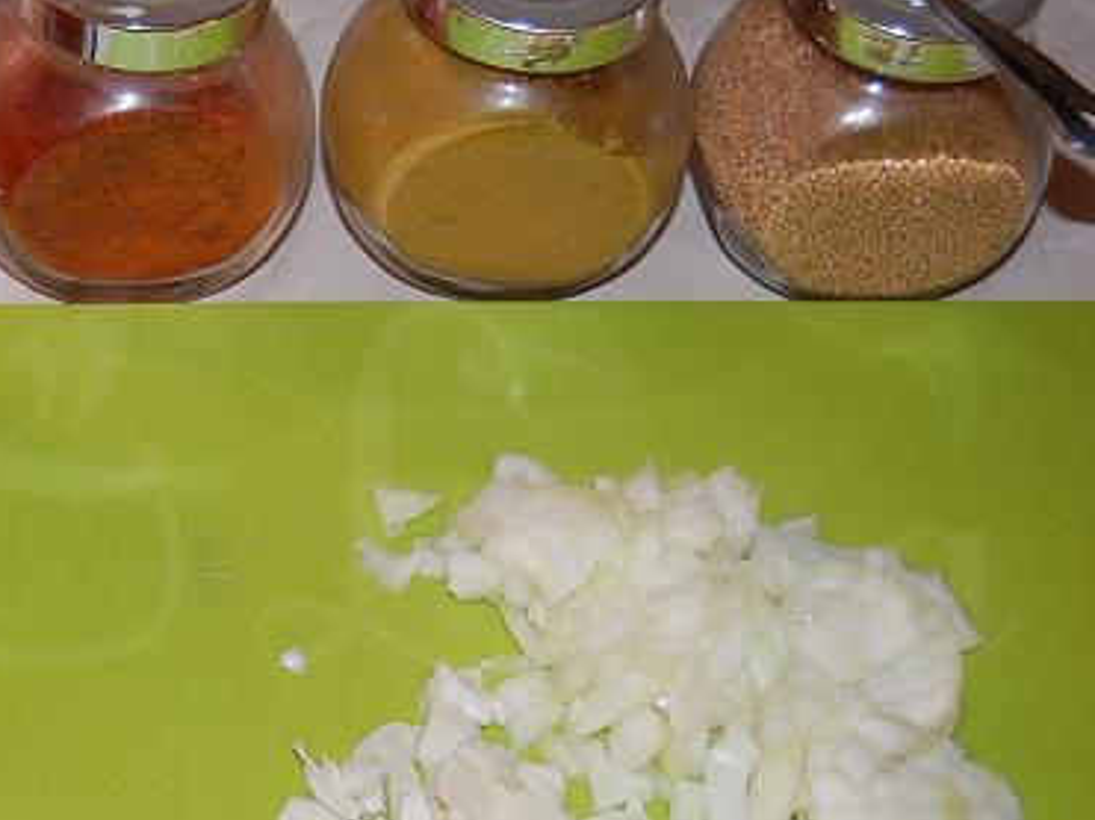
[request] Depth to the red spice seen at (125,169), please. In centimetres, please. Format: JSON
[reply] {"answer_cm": 79.0}
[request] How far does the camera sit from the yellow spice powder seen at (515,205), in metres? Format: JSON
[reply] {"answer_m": 0.805}
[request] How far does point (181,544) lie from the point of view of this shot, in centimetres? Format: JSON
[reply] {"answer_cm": 77.0}
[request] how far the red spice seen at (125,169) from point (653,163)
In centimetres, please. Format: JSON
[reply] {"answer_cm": 11.7}
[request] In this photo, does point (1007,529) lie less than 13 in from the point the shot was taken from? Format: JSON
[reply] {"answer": false}
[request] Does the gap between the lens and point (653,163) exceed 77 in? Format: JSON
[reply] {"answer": false}
